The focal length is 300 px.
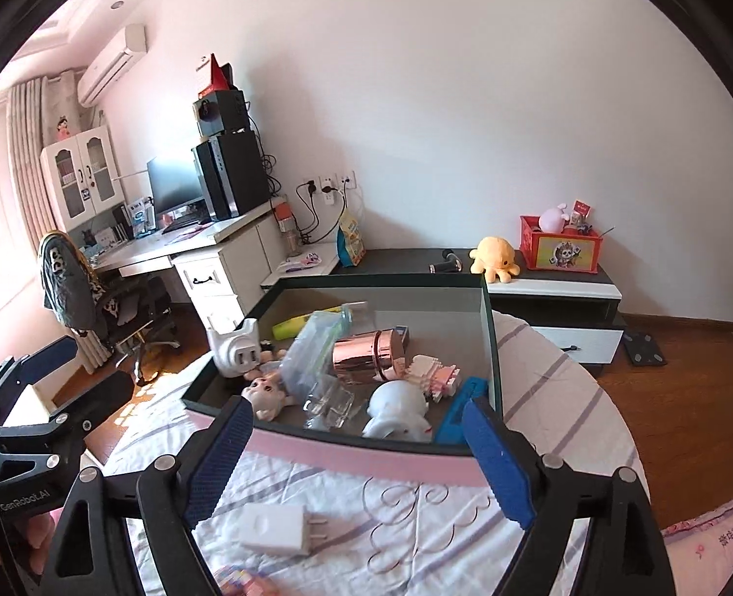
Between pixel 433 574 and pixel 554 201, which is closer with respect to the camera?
pixel 433 574

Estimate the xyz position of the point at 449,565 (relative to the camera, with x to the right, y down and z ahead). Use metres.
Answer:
(0.058, 0.173, 0.133)

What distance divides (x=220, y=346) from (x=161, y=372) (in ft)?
5.622

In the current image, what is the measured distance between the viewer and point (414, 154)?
1.161 m

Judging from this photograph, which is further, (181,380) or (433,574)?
(181,380)

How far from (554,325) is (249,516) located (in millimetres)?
1106

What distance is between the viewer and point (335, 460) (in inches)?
8.05

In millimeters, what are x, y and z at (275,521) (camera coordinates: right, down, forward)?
(-64, 158, 164)

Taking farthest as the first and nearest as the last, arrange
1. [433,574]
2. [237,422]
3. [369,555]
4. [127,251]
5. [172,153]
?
[127,251]
[172,153]
[369,555]
[433,574]
[237,422]

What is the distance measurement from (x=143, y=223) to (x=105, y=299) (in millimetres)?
745

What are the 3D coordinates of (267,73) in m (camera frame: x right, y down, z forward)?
(-0.449, -1.079, 1.078)

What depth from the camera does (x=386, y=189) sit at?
1.273 metres

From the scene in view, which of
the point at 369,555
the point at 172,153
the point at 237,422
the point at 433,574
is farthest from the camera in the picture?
the point at 172,153

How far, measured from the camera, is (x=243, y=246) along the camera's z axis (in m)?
1.130

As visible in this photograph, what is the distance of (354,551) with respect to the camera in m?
0.154

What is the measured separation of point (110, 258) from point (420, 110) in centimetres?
194.3

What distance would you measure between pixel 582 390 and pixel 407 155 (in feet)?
3.828

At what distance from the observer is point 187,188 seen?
52.13 inches

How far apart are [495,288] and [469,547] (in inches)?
37.43

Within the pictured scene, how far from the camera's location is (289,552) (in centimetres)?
14.7

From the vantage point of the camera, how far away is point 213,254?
1002mm

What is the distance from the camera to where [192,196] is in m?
1.343

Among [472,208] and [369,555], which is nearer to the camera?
[369,555]
